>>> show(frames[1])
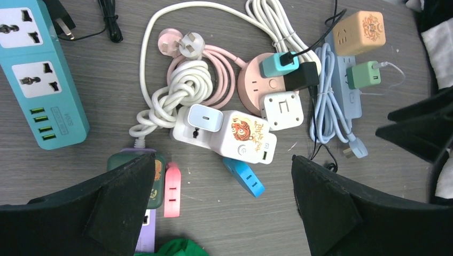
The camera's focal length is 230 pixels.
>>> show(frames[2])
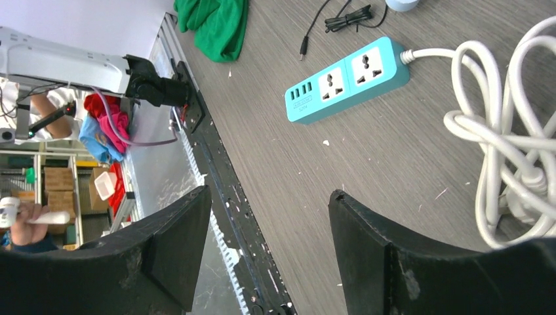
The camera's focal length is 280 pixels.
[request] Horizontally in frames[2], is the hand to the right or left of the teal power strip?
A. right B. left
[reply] B
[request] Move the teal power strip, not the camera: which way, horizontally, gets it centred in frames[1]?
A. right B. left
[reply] A
